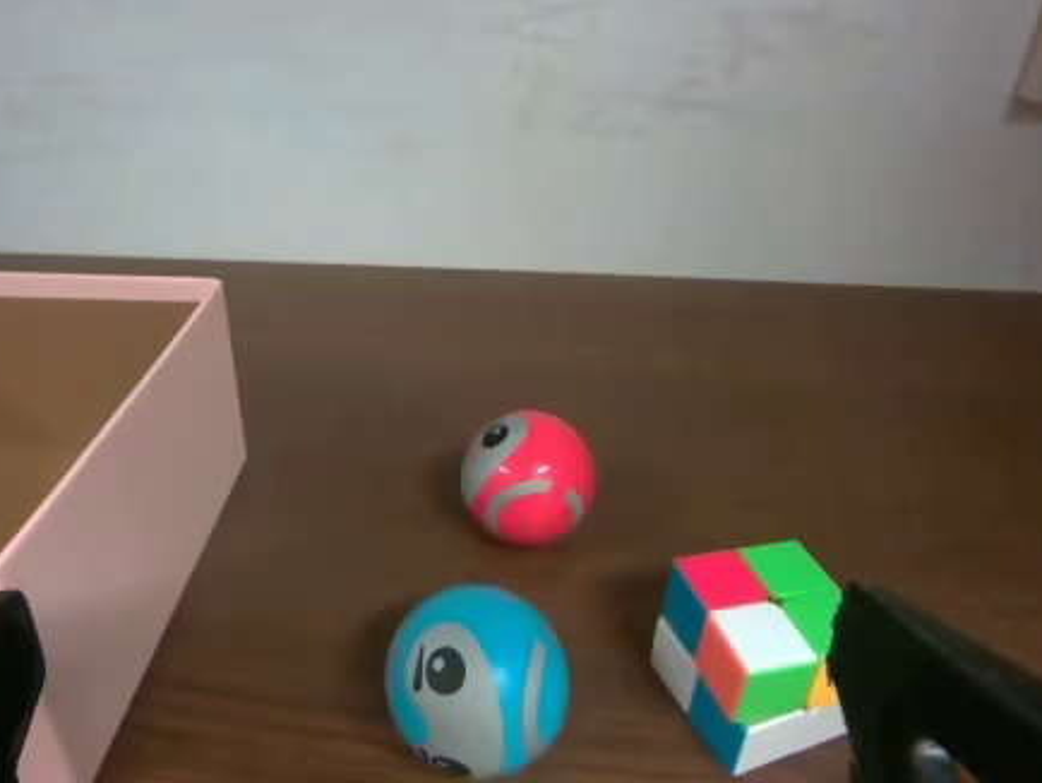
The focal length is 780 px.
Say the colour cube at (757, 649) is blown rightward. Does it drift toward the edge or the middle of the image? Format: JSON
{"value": "the edge"}
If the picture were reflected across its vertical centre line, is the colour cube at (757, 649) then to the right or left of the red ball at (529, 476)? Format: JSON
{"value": "left"}
